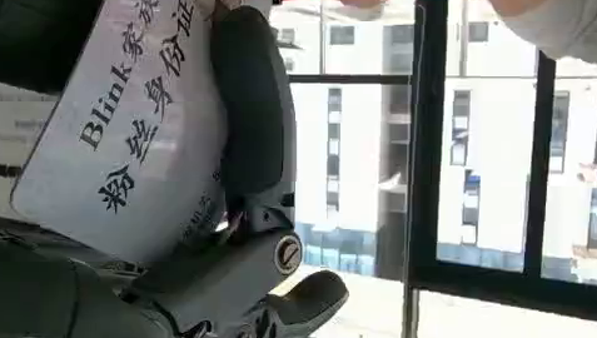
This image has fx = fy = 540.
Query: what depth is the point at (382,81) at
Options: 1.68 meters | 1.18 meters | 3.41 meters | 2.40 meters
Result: 3.41 meters
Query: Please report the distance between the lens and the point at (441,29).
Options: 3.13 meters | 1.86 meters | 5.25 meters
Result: 3.13 meters
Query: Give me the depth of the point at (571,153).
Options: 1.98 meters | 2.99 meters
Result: 2.99 meters
